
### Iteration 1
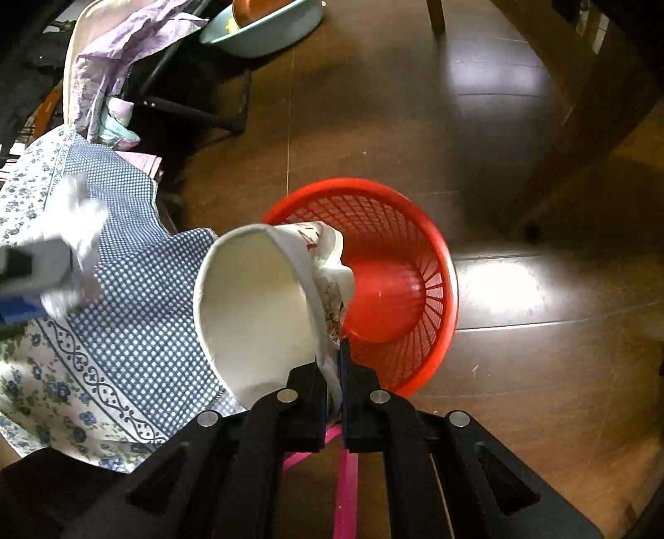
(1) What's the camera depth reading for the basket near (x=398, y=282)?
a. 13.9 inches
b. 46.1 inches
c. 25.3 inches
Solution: a.
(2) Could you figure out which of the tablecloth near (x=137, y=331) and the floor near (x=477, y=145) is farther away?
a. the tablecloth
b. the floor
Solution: b.
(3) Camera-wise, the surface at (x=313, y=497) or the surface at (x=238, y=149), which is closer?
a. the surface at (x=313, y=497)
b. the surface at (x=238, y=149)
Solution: a.
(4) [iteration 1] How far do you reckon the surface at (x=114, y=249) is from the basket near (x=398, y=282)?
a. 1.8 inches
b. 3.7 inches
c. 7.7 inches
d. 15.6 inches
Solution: d.
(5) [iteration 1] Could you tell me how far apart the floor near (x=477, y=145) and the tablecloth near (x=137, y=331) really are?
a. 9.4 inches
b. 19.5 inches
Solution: b.

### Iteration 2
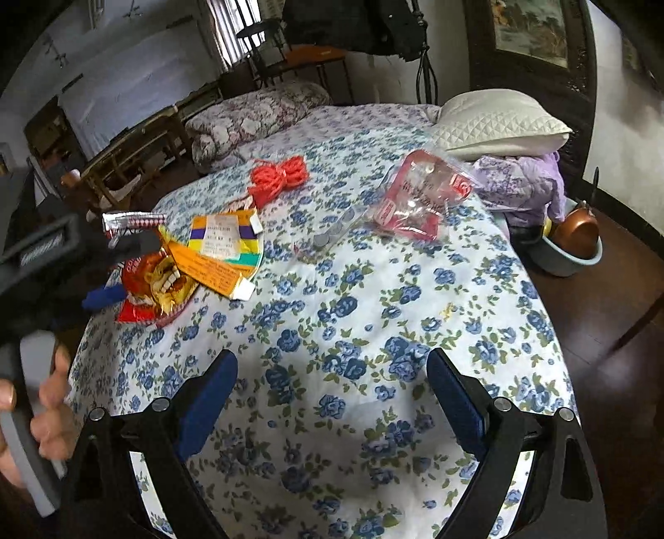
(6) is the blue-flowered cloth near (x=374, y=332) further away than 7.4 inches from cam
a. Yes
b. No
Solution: b.
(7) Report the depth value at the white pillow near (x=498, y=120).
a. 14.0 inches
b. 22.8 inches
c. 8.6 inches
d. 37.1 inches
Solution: a.
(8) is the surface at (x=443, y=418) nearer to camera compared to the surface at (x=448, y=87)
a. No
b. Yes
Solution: b.
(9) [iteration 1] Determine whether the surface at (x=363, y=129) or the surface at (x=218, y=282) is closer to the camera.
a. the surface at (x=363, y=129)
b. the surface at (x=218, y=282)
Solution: b.
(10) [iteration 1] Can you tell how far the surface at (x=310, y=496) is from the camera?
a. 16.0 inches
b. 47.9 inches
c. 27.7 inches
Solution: a.
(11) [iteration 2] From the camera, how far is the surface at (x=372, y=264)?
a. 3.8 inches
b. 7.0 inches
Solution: b.
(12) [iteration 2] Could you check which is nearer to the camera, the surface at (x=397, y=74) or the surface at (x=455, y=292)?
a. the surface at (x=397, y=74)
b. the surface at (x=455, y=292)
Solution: b.
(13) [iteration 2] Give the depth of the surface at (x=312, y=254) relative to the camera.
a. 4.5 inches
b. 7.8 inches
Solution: b.
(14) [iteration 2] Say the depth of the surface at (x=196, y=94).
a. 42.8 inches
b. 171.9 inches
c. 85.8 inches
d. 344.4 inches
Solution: c.
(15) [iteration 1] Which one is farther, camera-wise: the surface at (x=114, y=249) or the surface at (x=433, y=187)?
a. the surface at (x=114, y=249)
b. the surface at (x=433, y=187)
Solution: b.
